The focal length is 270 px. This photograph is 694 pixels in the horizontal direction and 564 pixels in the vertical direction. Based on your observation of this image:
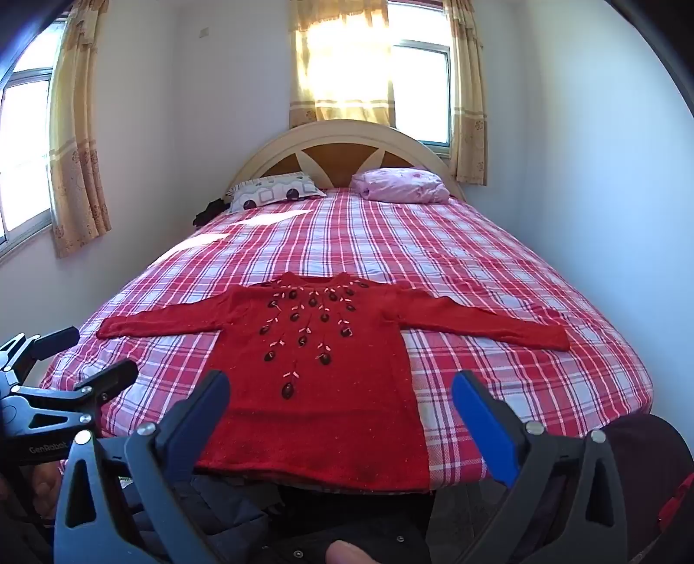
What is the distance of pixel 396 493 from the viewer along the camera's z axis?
10.19 inches

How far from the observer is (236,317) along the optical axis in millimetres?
556

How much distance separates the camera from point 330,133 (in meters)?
1.693

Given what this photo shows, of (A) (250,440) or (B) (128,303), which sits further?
(B) (128,303)

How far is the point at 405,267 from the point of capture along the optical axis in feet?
2.466

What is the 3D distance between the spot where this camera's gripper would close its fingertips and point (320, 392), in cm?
27.5

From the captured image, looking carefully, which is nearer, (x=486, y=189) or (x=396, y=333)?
(x=396, y=333)

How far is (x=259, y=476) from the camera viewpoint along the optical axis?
27.8 cm

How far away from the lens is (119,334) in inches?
19.10

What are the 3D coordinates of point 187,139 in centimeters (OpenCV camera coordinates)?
(-130.7, -135.1, 172.3)

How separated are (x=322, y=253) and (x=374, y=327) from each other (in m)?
0.421

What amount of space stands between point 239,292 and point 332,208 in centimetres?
90.4

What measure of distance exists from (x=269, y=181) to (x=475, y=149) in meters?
1.544

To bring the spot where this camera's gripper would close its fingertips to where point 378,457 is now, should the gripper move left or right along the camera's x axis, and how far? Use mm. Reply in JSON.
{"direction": "right", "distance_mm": 49}

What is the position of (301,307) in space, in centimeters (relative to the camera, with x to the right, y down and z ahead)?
(-8.3, 2.6, 58.3)

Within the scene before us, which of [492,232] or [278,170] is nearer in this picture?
[492,232]

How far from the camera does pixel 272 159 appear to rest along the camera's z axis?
1.808 metres

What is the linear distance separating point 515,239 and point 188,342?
1.340 meters

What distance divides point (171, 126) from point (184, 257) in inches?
69.69

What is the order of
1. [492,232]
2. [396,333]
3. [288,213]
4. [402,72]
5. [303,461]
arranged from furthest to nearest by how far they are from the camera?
1. [402,72]
2. [288,213]
3. [492,232]
4. [396,333]
5. [303,461]

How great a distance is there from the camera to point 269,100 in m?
1.600

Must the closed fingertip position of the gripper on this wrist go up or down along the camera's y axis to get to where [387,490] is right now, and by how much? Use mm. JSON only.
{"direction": "down", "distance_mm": 197}

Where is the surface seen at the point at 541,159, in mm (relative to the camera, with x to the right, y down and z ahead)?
(1640, -1108, 1470)

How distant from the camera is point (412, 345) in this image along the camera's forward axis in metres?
0.459

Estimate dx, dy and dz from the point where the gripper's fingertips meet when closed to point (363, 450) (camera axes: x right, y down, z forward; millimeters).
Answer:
(30, 162, 171)

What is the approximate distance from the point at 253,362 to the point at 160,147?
7.215 ft

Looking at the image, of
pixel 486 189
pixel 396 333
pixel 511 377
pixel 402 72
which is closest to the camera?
pixel 511 377
